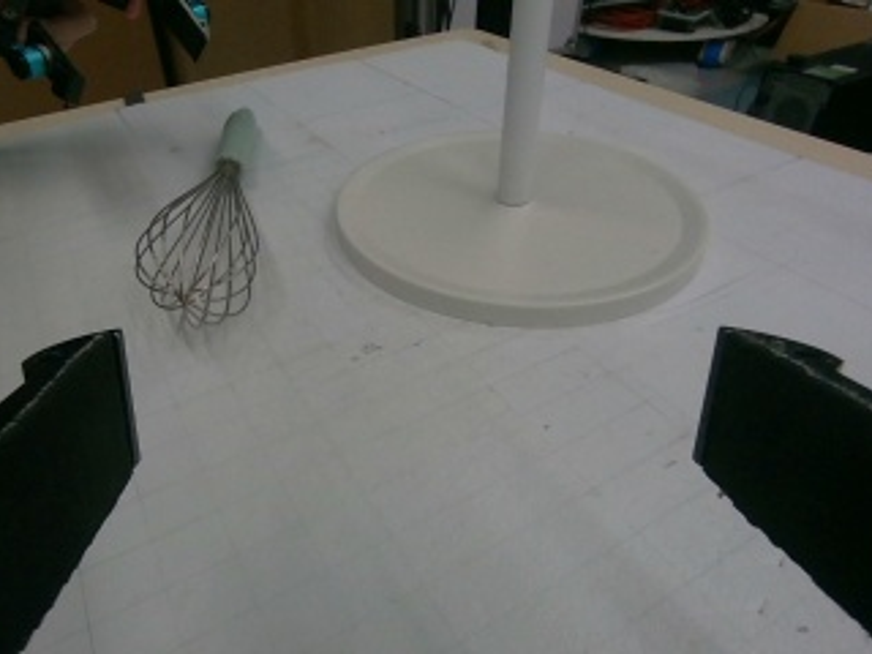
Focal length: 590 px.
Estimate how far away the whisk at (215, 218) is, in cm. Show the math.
Physical span ≈ 6.3 cm
Edges: (153, 218), (252, 218)
Apparent span = 252 - 153 = 99 px
Depth = focal length · physical span / apparent span = 590 · 6.3 / 99 = 37.5 cm
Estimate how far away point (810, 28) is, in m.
2.10
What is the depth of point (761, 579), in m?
0.18
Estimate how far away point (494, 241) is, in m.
0.31
